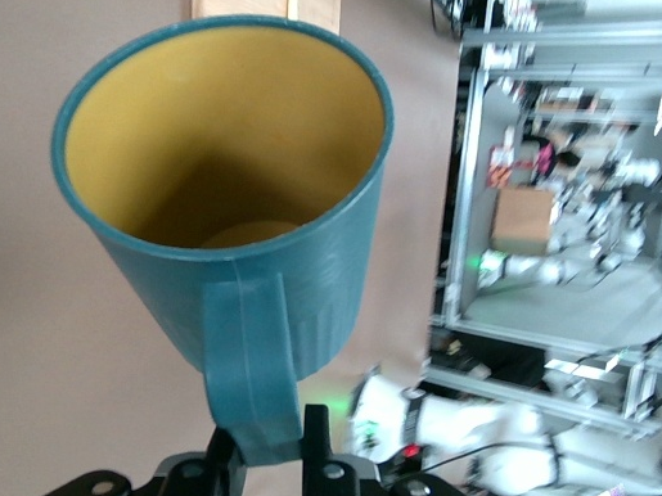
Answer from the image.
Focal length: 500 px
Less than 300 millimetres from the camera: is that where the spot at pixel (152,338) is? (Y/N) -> N
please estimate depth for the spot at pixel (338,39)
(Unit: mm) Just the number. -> 125
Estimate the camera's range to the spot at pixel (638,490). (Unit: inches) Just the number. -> 41.2
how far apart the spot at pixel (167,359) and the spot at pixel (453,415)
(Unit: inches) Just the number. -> 34.1
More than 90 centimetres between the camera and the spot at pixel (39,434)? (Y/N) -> N
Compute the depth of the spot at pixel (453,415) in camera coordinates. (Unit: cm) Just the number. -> 121.0
